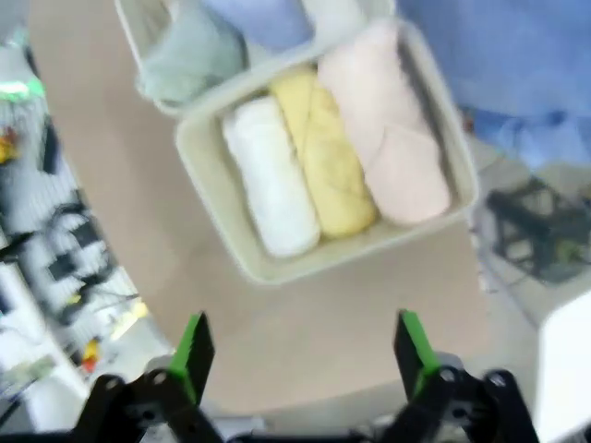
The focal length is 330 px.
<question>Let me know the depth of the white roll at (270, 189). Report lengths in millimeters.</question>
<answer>Roughly 411 millimeters.</answer>
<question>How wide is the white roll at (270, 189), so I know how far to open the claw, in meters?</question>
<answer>I'd estimate 0.07 meters.</answer>
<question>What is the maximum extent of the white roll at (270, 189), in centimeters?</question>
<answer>Best guess, 20 centimeters.</answer>
